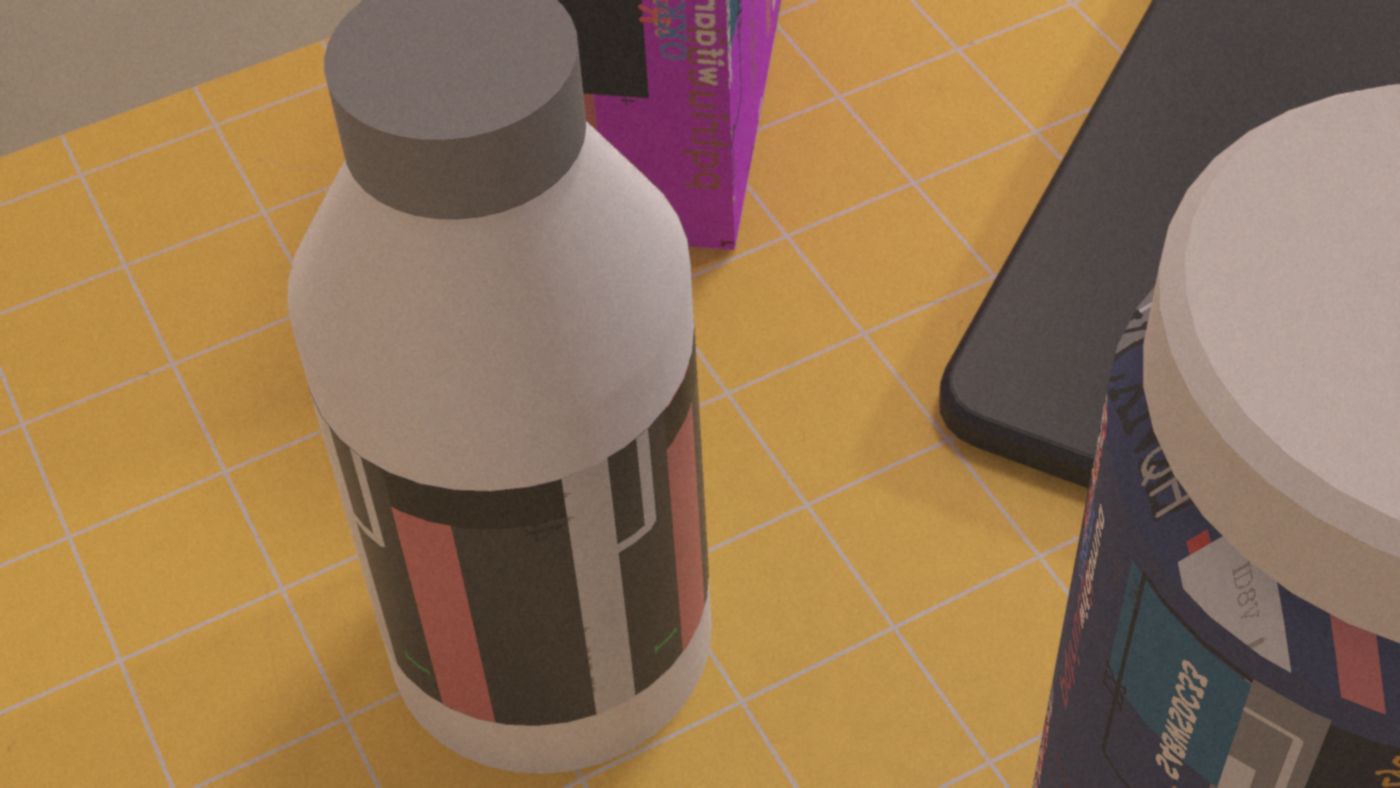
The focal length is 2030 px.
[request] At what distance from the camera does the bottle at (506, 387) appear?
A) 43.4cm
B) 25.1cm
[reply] B)
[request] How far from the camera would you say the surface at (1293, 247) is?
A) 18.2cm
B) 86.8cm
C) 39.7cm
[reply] A)
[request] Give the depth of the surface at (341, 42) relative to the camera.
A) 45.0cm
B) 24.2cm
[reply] B)
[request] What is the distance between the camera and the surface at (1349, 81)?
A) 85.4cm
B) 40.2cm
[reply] B)
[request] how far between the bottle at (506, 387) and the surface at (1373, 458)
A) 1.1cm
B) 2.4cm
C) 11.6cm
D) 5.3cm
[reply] C)
